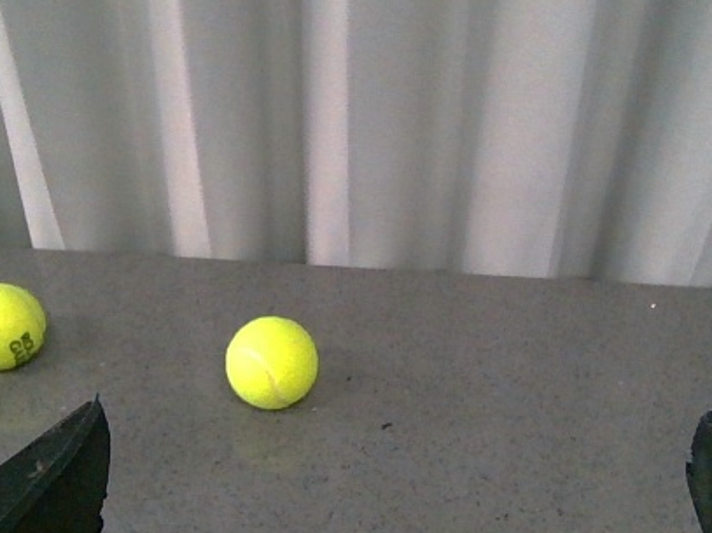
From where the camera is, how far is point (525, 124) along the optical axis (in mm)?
637

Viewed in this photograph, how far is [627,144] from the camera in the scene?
675 mm

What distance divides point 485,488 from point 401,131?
0.333m

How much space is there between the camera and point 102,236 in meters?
0.730

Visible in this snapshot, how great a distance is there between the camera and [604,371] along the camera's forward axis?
1.893 feet

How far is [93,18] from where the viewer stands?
0.616 metres

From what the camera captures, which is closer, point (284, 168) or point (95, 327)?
point (95, 327)

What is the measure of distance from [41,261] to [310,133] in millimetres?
309

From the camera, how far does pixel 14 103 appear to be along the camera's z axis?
2.053 feet

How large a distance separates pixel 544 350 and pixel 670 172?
218mm

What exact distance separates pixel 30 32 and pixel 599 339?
56.5cm

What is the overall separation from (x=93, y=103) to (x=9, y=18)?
0.104 m

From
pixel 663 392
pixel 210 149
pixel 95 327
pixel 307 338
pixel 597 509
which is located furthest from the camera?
pixel 210 149

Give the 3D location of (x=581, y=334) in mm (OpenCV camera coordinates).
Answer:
(200, 61, 624)

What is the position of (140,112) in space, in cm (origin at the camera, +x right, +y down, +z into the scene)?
(-20.8, -14.9, 66.6)

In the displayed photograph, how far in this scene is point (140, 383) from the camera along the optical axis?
21.32 inches

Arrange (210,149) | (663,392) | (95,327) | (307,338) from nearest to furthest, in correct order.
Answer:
(307,338) < (663,392) < (95,327) < (210,149)

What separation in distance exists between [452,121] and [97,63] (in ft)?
1.097

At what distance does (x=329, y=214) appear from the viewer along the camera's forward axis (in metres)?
0.692

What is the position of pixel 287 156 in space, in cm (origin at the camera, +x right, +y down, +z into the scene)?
(-6.7, -10.8, 68.2)

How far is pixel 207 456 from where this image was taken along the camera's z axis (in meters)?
0.477

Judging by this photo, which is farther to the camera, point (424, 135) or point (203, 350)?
point (424, 135)
